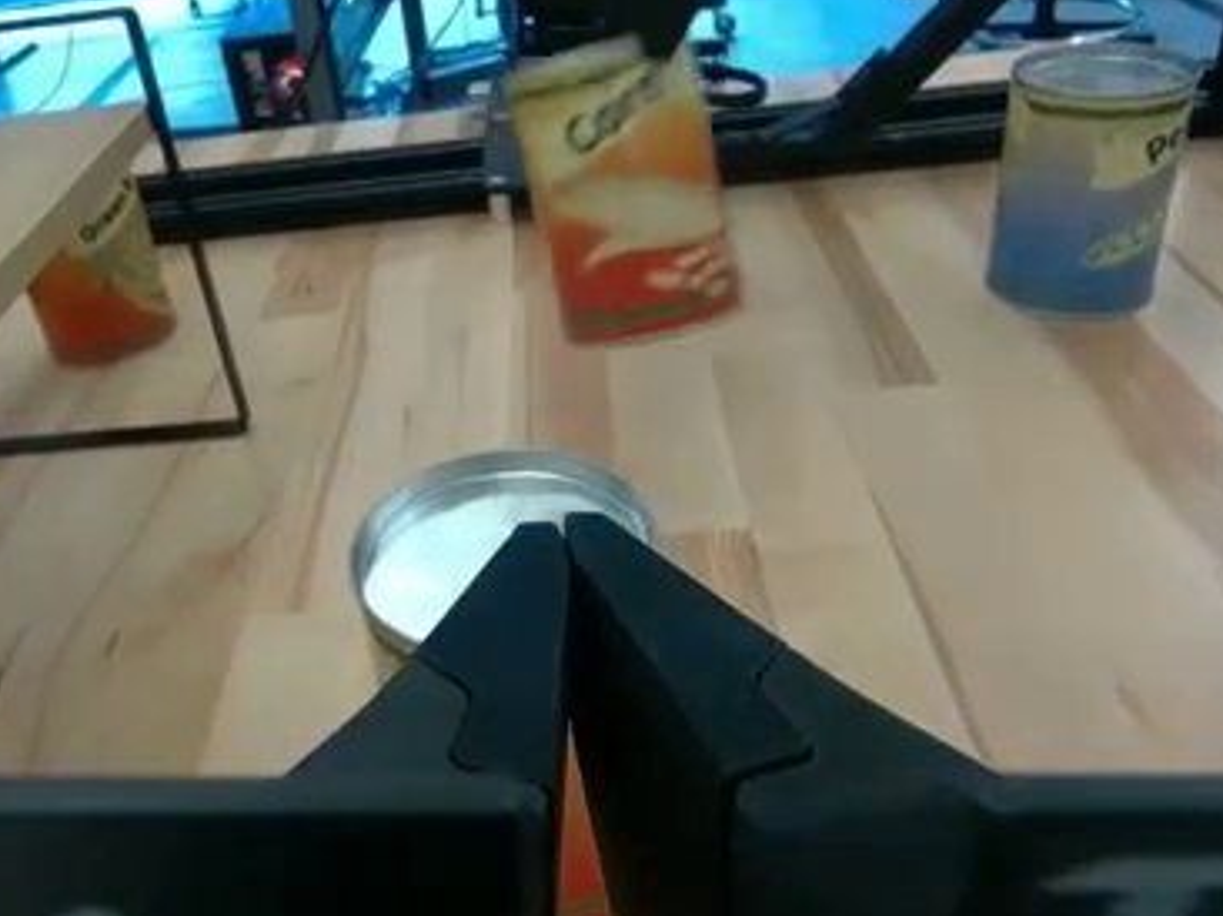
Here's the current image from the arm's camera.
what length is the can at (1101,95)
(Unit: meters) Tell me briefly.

About 0.111 m, I think.

